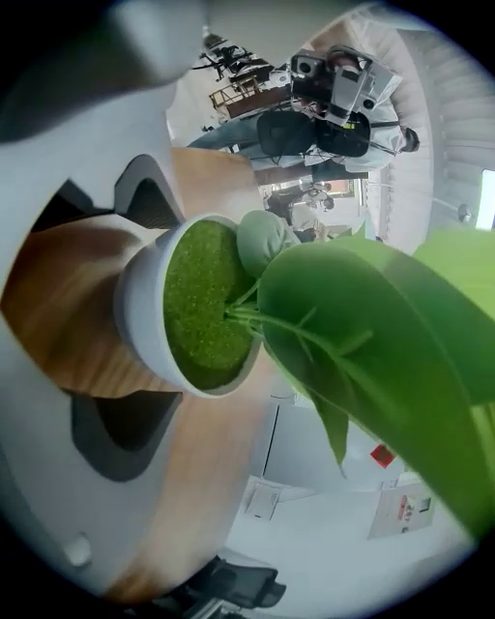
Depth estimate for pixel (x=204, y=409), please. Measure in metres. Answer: 0.16 m
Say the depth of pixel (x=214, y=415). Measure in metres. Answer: 0.18 m
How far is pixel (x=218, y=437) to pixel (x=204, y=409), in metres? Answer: 0.08 m
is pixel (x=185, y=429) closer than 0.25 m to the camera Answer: yes
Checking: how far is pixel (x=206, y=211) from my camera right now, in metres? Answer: 0.17 m
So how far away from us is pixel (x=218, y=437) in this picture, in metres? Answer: 0.19 m
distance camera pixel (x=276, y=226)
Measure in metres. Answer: 0.09 m
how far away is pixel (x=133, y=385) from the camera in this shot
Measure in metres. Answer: 0.09 m
